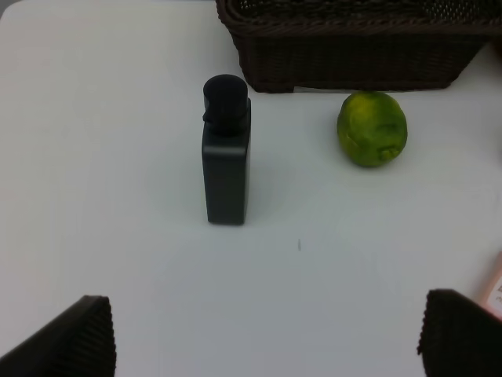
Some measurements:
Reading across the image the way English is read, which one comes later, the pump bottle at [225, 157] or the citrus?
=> the citrus
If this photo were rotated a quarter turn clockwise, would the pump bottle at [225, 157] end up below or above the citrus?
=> above
